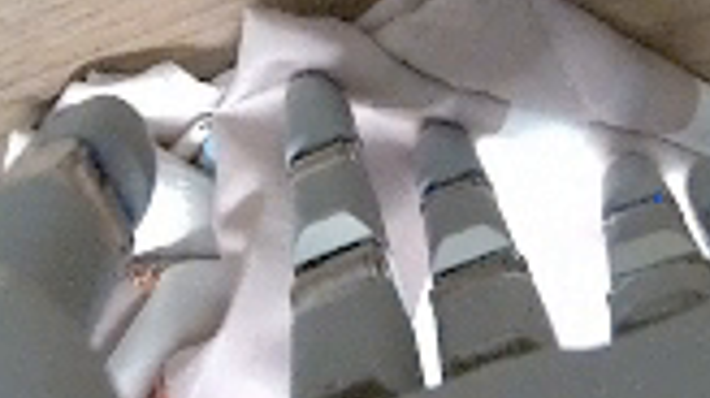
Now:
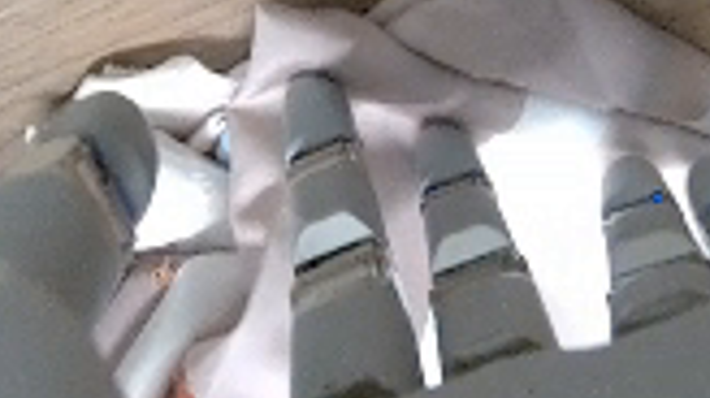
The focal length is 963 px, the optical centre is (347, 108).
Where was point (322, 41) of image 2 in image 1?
[316, 44]
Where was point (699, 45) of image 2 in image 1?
[678, 61]
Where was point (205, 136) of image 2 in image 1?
[189, 143]
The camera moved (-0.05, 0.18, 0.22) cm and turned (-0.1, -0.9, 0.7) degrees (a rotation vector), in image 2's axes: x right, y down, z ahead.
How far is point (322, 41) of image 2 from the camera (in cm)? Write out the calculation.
Same point in image 1: (316, 44)
Lens distortion: small
Corrected for the turn = (316, 44) rotated by (0.1, 0.9, -0.7) degrees = (330, 43)
Disparity in x = 330 - 322 = 8 px, too small to triangulate
Estimated depth ≈ 19.0 cm
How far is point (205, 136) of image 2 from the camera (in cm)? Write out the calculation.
Same point in image 1: (189, 143)
Lens distortion: small
Corrected for the turn = (189, 143) rotated by (0.1, 0.9, -0.7) degrees = (205, 143)
Disparity in y = 143 - 136 = 7 px, too small to triangulate
Estimated depth ≈ 24.0 cm
